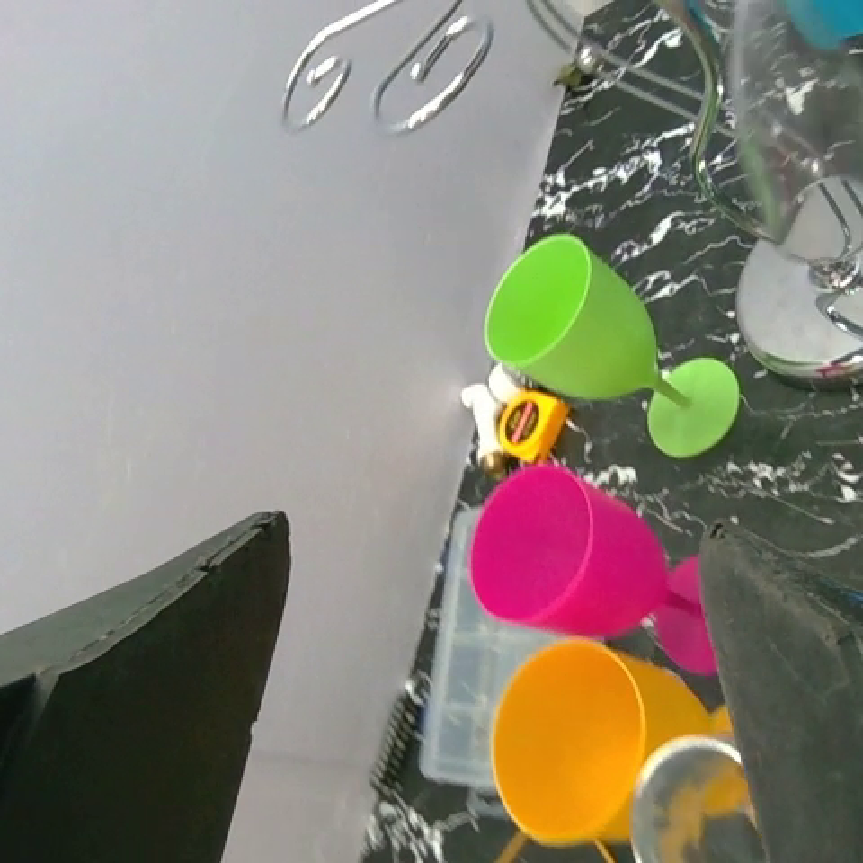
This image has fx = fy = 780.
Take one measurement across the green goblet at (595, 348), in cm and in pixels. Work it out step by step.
Actual size: about 18.5 cm
Opposite edges: (507, 273), (711, 447)
Size in pixels = sqrt((711 - 507)^2 + (447 - 273)^2) = 268 px
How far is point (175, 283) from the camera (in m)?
0.56
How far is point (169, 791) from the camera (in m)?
0.10
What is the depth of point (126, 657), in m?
0.09
